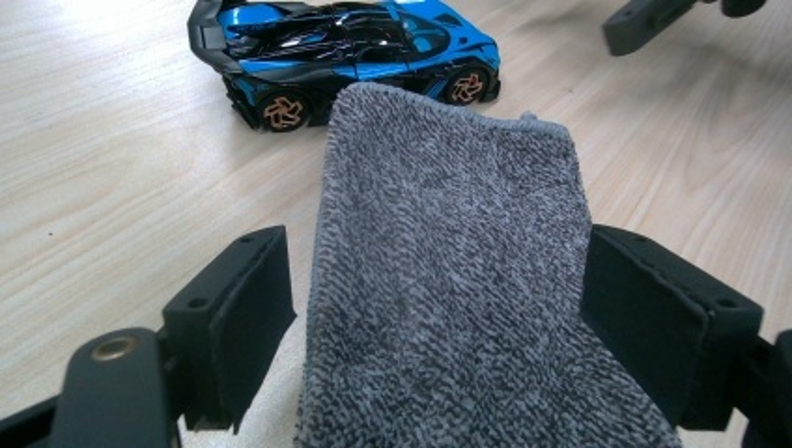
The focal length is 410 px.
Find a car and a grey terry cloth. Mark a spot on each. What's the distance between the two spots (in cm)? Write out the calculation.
Car: at (290, 51), depth ~ 17.8 cm
Grey terry cloth: at (460, 359), depth ~ 10.8 cm
Offset in the image plane ~ 12.9 cm
Depth offset = 17.8 - 10.8 = 7.0 cm
Total distance = sqrt(offset in the image plane**2 + depth offset**2) = sqrt(12.9**2 + 7.0**2) = 14.7 cm
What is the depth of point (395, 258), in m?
0.13
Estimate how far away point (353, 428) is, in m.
0.10
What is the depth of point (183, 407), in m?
0.06
